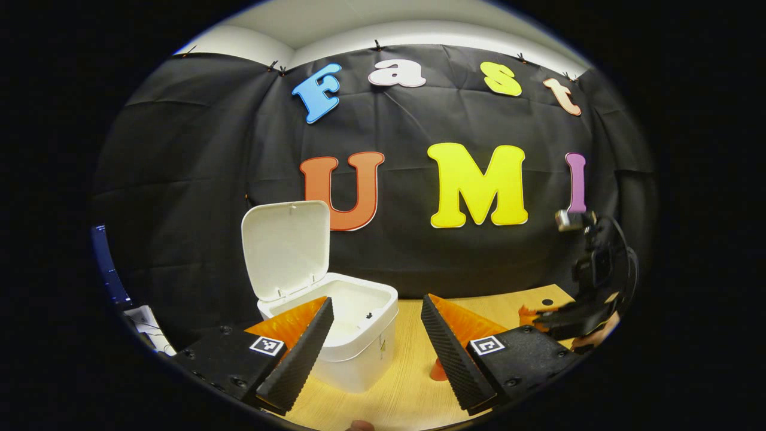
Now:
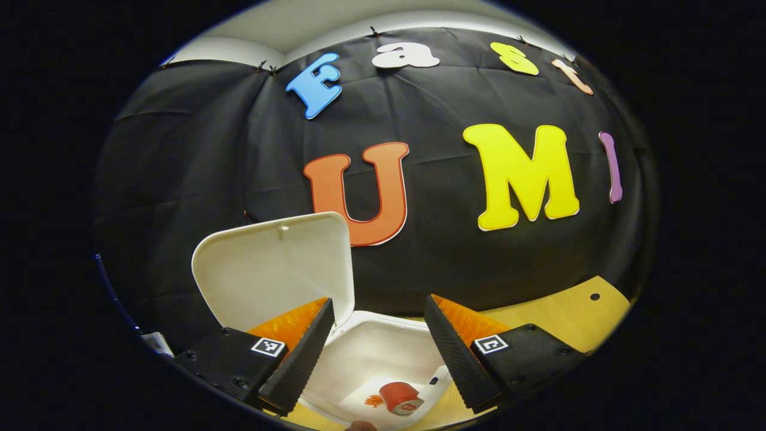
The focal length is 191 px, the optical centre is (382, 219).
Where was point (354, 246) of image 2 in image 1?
[333, 230]
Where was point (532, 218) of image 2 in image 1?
[479, 222]
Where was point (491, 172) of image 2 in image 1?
[445, 183]
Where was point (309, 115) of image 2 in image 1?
[309, 120]
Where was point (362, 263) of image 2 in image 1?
[338, 244]
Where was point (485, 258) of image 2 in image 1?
[435, 250]
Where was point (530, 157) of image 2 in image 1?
[483, 172]
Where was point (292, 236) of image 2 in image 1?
[298, 214]
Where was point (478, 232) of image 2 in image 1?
[430, 228]
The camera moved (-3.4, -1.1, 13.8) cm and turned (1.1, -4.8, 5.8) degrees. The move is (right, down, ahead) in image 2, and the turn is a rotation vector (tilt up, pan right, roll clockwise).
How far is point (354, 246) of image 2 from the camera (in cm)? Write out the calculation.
Match in image 1: (333, 230)
Lens distortion: small
With the camera's turn undone = (333, 230) rotated by (-1.1, 4.8, -5.8) degrees = (351, 237)
Shift in y = 237 - 246 = -9 px, too small to triangulate
Depth ≈ 49.2 cm
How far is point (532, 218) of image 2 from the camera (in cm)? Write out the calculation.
Match in image 1: (479, 222)
Lens distortion: too large to triangulate
Depth ≈ 36.8 cm
